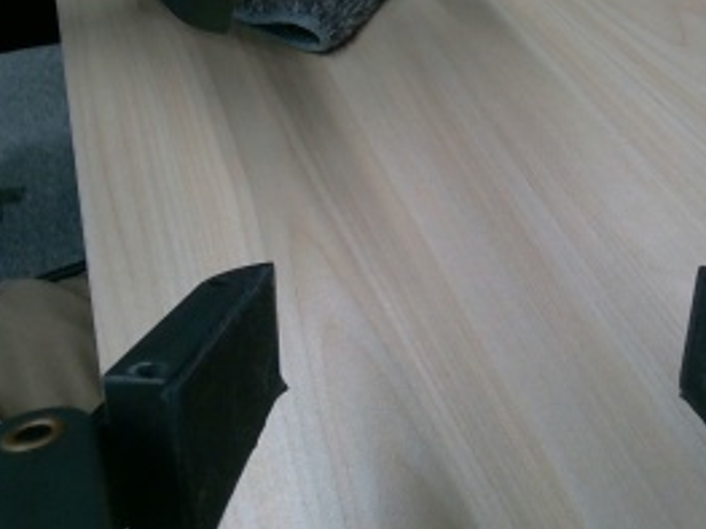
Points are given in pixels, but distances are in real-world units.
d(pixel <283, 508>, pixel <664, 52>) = 21 cm
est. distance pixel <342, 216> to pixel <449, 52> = 9 cm
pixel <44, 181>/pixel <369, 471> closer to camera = pixel <369, 471>
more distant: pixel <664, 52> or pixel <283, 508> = pixel <664, 52>
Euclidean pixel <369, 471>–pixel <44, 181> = 130 cm
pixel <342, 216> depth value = 20 cm
